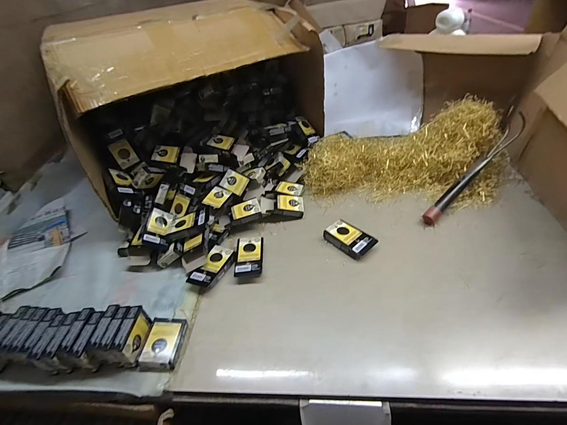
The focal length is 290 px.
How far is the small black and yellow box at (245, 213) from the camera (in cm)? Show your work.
Endpoints: (230, 217), (260, 207)
Actual size ≈ 6.9 cm
Apparent size = √((260 - 230)² + (217 - 207)²) = 32 px
Depth = focal length × actual size / apparent size = 290 × 6.9 / 32 = 62.5 cm
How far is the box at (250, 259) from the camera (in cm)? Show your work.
Endpoints: (248, 238), (248, 277)
Actual size ≈ 7.9 cm
Apparent size = 277 - 238 = 39 px
Depth = focal length × actual size / apparent size = 290 × 7.9 / 39 = 58.7 cm
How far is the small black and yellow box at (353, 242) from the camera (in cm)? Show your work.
Endpoints: (330, 225), (368, 251)
Actual size ≈ 9.5 cm
Apparent size = √((368 - 330)² + (251 - 225)²) = 46 px
Depth = focal length × actual size / apparent size = 290 × 9.5 / 46 = 59.9 cm
